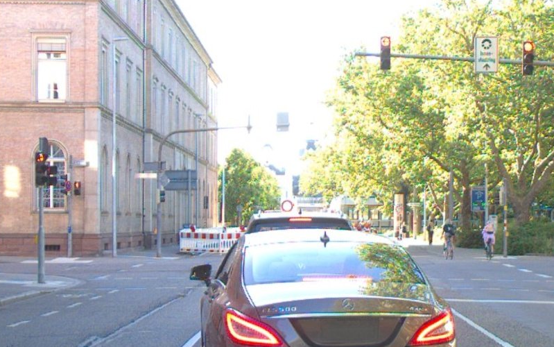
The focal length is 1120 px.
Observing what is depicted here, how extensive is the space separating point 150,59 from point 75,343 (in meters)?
45.2

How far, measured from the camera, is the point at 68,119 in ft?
153

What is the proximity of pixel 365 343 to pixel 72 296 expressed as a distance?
17.6 meters

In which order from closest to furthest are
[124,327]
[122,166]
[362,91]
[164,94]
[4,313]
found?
[124,327]
[4,313]
[122,166]
[164,94]
[362,91]

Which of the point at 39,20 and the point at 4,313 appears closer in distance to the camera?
the point at 4,313

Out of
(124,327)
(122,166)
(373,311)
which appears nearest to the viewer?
(373,311)

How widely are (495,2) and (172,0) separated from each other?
811 inches

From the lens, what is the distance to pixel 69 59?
46754 millimetres

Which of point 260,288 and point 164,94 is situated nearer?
point 260,288

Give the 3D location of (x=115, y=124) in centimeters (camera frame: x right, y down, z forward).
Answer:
(-667, -192, 4688)

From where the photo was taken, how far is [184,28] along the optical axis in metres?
73.1

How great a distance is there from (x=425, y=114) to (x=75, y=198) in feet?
89.5

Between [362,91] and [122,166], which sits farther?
[362,91]

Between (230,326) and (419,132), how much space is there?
62172 millimetres

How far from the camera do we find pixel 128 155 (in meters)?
54.1

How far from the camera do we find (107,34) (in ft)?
160

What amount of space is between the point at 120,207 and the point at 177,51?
69.9 feet

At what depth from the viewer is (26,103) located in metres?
46.7

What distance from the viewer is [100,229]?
46.5 m

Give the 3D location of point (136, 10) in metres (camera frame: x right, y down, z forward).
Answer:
(-6.96, -7.67, 56.25)

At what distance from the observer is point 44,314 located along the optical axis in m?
19.6

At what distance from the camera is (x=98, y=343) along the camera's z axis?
1484 cm

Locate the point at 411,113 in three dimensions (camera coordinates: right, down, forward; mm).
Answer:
(8097, -3416, 67100)
